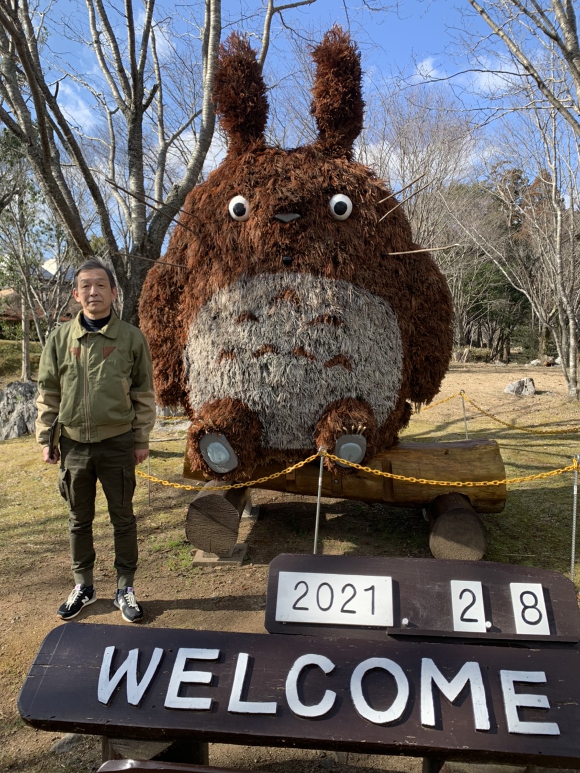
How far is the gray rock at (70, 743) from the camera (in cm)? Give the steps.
Endpoints: (51, 753), (79, 734)
Physical size ~ 13.8 cm
Size in the image = sqrt((79 - 51)**2 + (753 - 734)**2) = 34 px
Focal length ~ 560 px
Depth = focal length * physical size / size in the image = 560 * 13.8 / 34 = 227.3 cm
